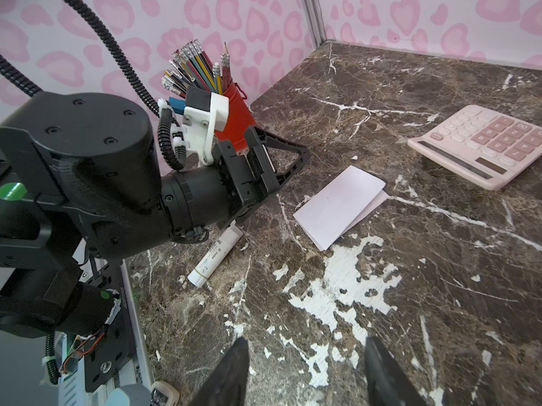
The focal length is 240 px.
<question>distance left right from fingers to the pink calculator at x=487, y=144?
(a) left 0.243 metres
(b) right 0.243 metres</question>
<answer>b</answer>
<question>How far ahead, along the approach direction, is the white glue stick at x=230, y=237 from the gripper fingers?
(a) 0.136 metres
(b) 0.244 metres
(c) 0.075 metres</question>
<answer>b</answer>
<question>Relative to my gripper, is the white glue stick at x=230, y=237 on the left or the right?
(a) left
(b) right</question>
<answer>a</answer>
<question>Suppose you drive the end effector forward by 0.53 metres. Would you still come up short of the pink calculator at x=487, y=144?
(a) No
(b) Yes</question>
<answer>a</answer>
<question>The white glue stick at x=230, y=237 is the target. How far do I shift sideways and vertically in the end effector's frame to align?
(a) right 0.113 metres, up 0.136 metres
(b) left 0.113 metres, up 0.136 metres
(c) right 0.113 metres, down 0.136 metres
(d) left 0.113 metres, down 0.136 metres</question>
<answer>d</answer>
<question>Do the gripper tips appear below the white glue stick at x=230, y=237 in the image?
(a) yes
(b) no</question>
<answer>a</answer>
